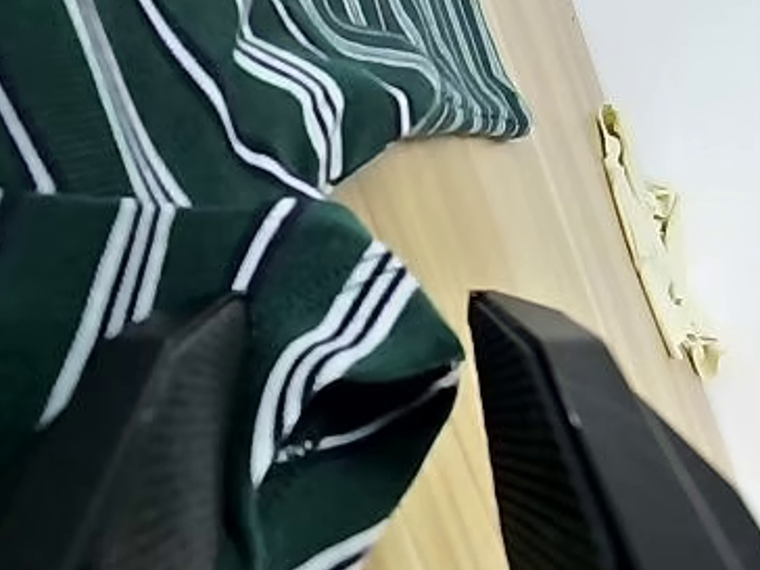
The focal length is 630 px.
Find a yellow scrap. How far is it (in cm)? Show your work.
Pixel: (656, 236)
Opposite edges: (617, 106), (701, 377)
Apparent size = √((701 - 617)² + (377 - 106)²) = 284 px
True size ≈ 25.1 cm
Distance = focal length · true size / apparent size = 630 · 25.1 / 284 = 55.7 cm
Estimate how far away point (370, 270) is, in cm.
11.6
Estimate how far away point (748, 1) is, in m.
0.51
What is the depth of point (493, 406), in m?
0.08
